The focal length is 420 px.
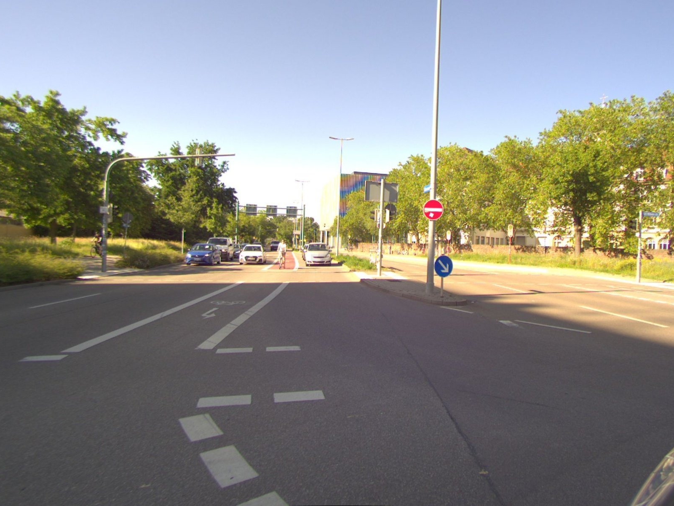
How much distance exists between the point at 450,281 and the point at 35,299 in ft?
46.3

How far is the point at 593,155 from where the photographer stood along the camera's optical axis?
1269 inches

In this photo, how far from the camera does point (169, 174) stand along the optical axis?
231 feet

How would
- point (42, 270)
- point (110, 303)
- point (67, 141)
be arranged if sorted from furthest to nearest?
point (67, 141) > point (42, 270) > point (110, 303)

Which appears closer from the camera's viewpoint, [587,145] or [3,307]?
[3,307]

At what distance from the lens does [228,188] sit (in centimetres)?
7583

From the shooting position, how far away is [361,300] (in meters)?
11.3

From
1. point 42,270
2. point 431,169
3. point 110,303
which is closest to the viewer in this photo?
point 110,303

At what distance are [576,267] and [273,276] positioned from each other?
2142cm

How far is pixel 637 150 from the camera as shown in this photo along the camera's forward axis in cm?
4679

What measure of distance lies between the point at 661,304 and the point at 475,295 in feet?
15.4

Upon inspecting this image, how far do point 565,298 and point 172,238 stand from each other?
62101mm

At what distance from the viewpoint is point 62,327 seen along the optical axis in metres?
7.42

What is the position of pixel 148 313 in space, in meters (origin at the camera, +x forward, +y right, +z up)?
(8.91, -3.98, -1.23)

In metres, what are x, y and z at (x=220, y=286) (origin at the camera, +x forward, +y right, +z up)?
(14.79, -4.09, -1.11)

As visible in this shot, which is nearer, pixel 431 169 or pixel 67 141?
pixel 67 141

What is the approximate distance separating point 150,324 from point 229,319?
1428 millimetres

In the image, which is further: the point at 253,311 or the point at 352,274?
the point at 352,274

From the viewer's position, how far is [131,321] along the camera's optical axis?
800 centimetres

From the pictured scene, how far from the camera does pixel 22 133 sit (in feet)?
65.8

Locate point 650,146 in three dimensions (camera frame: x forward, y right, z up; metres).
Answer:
(41.93, 31.84, 10.37)

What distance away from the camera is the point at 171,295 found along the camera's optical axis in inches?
478

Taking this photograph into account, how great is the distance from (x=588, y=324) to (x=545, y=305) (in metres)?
2.63
